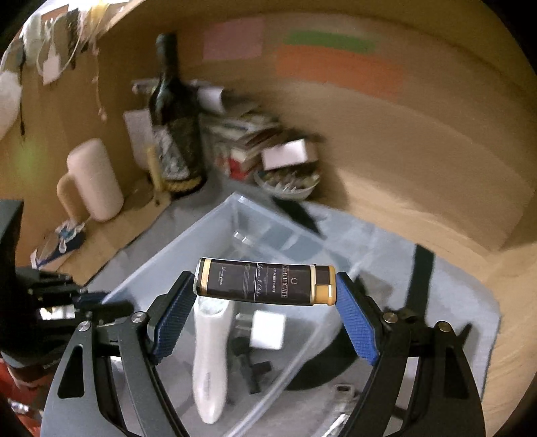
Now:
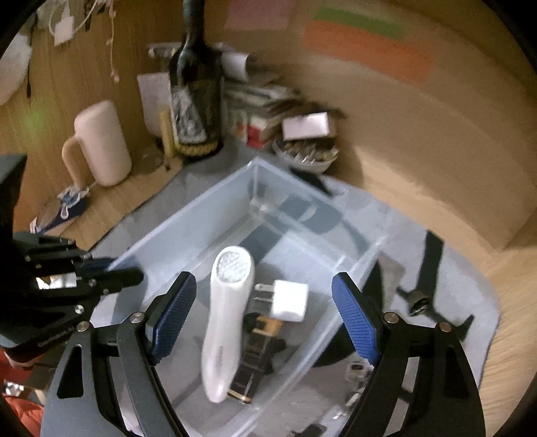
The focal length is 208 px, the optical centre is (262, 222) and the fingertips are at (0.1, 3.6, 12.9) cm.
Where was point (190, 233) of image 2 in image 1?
[178, 267]
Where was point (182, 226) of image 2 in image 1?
[170, 259]
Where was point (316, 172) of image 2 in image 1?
[299, 199]
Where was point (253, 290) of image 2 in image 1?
[234, 320]
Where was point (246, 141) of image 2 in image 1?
[229, 173]
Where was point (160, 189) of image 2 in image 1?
[150, 224]
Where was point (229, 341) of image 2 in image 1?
[215, 367]
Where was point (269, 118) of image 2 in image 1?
[248, 150]
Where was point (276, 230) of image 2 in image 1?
[258, 260]
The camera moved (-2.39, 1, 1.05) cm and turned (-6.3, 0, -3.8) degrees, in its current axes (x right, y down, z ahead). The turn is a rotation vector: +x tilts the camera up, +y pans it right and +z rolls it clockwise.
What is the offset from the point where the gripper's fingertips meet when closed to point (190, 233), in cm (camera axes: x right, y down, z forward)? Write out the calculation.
Same point in image 1: (178, 267)
Lens distortion: too large to triangulate
Depth ≈ 20.0 cm
Right of the camera ≈ -7.3 cm
Down from the camera ≈ 1.1 cm
From the fingertips = (right, down, depth) - fingertips = (-7.3, 1.1, 20.0) - (0.1, 3.6, 12.9) = (-7.4, -2.5, 7.1) cm
Between the fingers? no
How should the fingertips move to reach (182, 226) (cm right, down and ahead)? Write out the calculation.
Same point in image 1: (170, 259)
Lens distortion: too large to triangulate
Depth ≈ 18.4 cm
Right of the camera ≈ -7.5 cm
Down from the camera ≈ 0.3 cm
From the fingertips = (right, down, depth) - fingertips = (-7.5, 0.3, 18.4) - (0.1, 3.6, 12.9) = (-7.6, -3.3, 5.5) cm
Between the fingers? no
